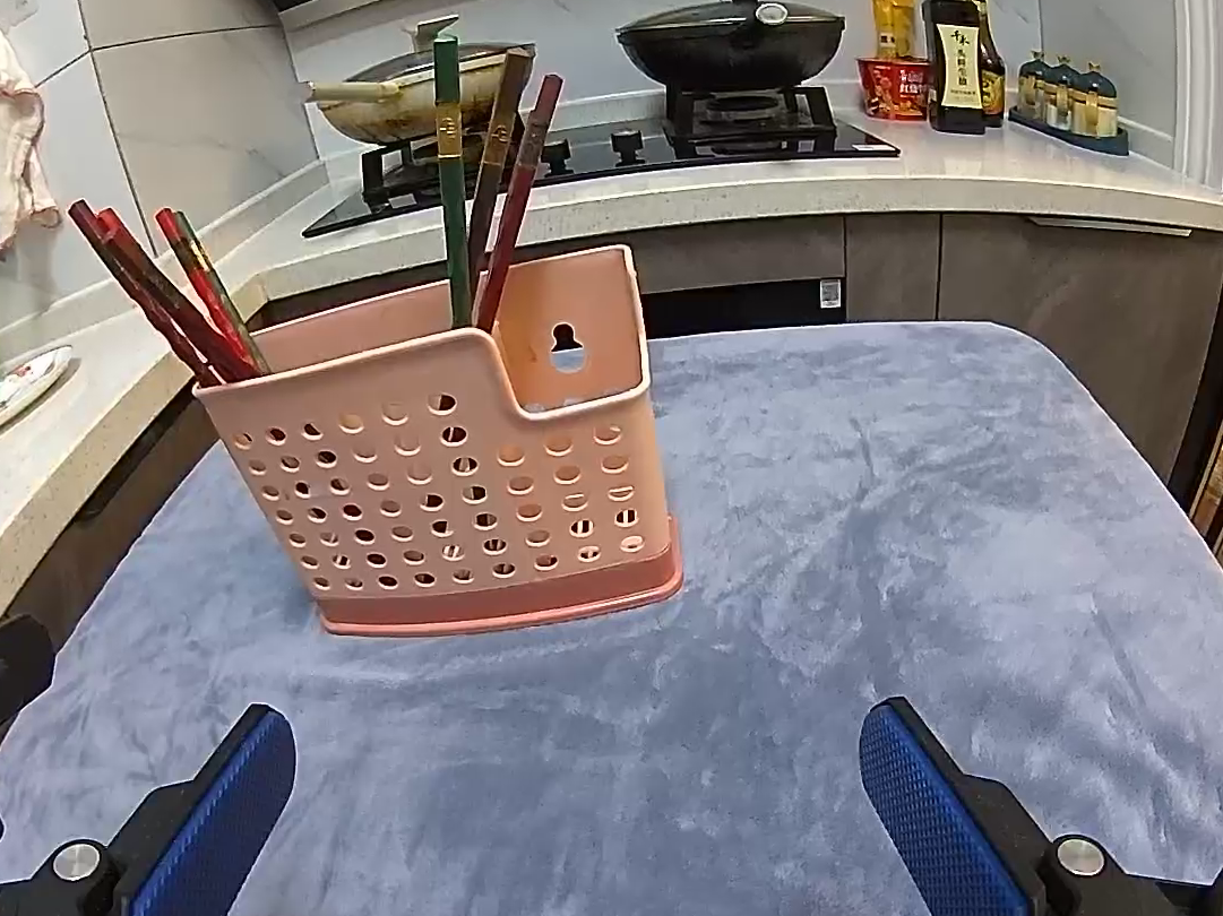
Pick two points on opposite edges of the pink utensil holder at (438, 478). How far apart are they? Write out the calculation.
Physical size ~ 16.0 cm
Opposite edges: (407, 289), (471, 631)
Size in the image = sqrt((471 - 407)**2 + (631 - 289)**2) = 348 px
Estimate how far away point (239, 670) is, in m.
0.33
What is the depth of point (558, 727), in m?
0.27
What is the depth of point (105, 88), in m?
0.58
